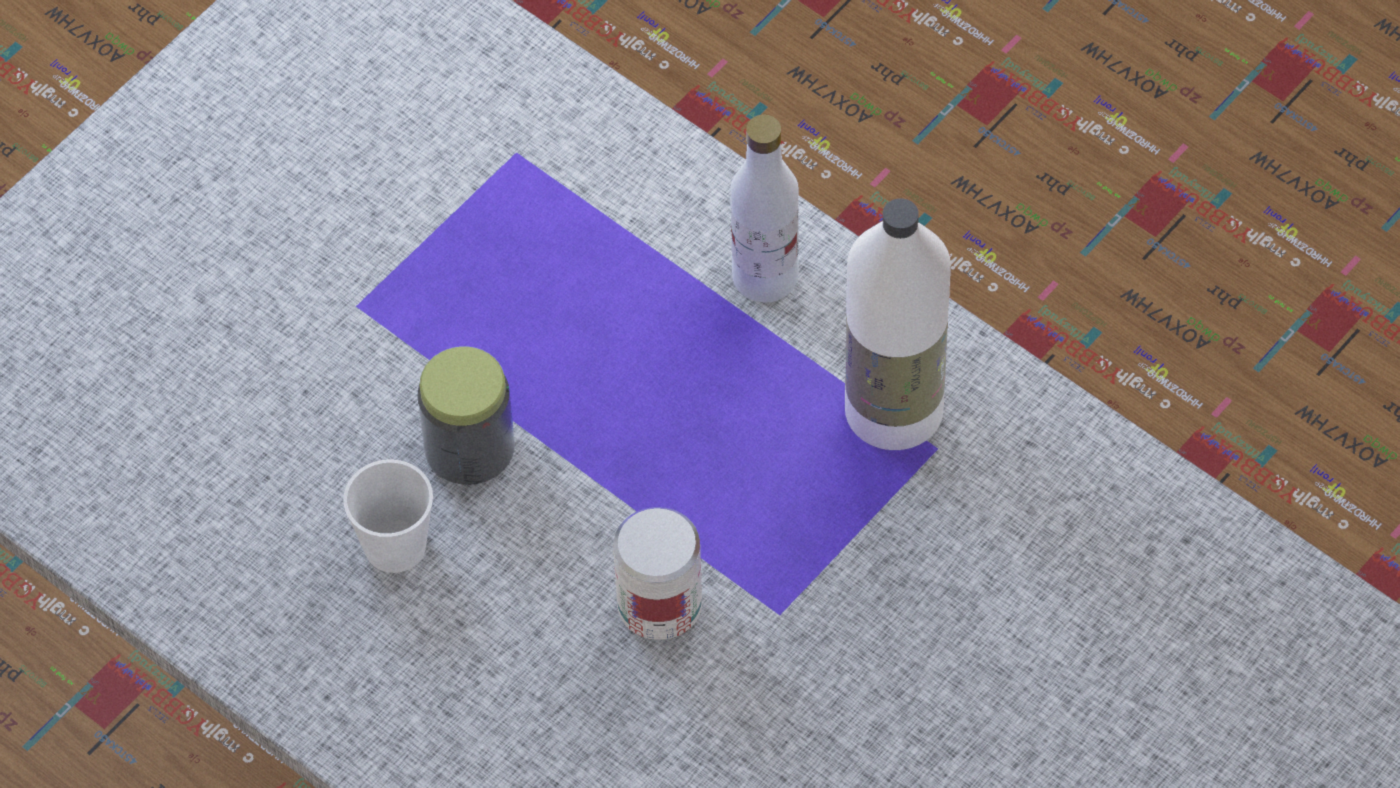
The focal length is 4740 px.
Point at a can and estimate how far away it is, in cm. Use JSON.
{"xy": [658, 573], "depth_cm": 400.9}
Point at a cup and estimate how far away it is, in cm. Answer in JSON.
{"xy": [390, 513], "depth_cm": 415.6}
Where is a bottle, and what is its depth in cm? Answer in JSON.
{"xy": [896, 330], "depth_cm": 402.8}
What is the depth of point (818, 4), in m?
5.409
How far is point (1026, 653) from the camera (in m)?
4.087
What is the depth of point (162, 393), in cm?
424.1
